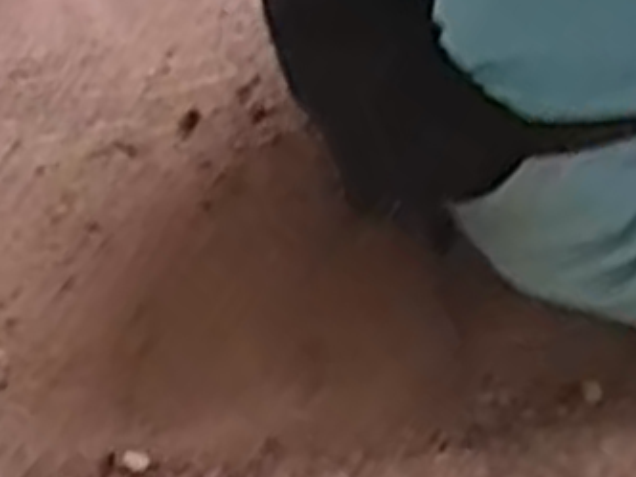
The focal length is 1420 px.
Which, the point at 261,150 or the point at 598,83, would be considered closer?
the point at 598,83

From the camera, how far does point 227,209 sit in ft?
2.661

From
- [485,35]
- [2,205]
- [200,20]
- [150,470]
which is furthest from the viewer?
[200,20]

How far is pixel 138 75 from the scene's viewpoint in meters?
0.884

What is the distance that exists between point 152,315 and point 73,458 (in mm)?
98

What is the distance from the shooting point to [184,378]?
0.737 meters

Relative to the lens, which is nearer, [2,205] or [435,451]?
[435,451]

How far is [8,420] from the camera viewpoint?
0.717 m

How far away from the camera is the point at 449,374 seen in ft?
2.408

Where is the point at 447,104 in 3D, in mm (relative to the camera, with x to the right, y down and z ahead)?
(66, -69, 737)

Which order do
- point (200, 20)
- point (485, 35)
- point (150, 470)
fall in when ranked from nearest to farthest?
point (485, 35), point (150, 470), point (200, 20)

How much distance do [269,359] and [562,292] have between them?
0.508ft

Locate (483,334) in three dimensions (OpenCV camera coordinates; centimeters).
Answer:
(8.4, 4.9, 74.4)

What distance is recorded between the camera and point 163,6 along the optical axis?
36.33 inches

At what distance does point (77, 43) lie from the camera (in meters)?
0.906

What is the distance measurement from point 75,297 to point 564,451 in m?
0.268

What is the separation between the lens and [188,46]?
2.948 ft

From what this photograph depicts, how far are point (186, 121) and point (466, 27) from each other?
10.60 inches

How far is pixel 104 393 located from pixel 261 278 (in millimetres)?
109

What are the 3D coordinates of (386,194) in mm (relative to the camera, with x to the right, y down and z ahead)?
(35, -23, 755)

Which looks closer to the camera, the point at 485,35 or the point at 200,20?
the point at 485,35

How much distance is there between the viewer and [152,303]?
77.1 cm

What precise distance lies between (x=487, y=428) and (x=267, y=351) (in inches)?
4.69
